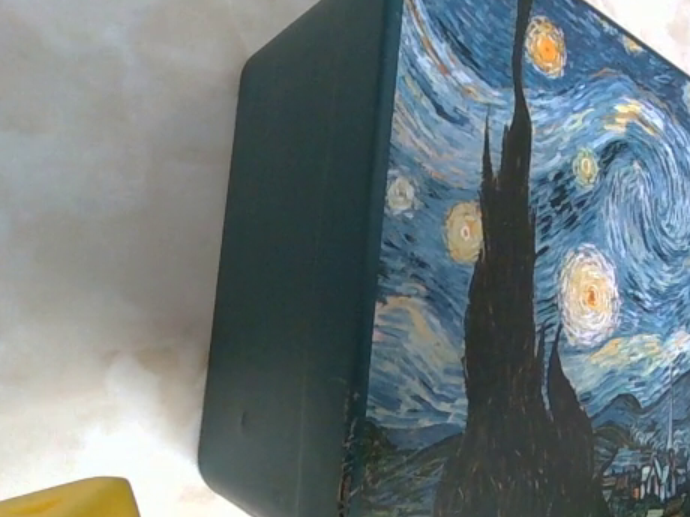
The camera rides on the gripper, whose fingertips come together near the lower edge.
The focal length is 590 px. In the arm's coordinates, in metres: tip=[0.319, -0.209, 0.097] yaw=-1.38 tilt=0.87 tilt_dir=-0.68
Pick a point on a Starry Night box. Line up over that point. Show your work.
Starry Night box: pixel (587, 233)
Where the gripper would land: (395, 499)
Offset right in the picture ≈ 0.053 m
Offset up in the picture ≈ 0.052 m
Picture right, in the arm's axes = (cos(yaw), sin(yaw)) = (cos(-1.38), sin(-1.38)) = (0.190, -0.982)
Picture up, in the arm's axes = (-sin(yaw), cos(yaw)) = (0.982, 0.190)
Move = offset right × picture right + offset up × picture up = 0.053 × (0.190, -0.982) + 0.052 × (0.982, 0.190) = (0.061, -0.042) m
New position = tip + move = (0.319, -0.209) + (0.061, -0.042) = (0.380, -0.251) m
Length of the move = √(0.061² + (-0.042)²) = 0.074 m
Lined up before the move (within 0.02 m)? 0.074 ≥ 0.02, so no
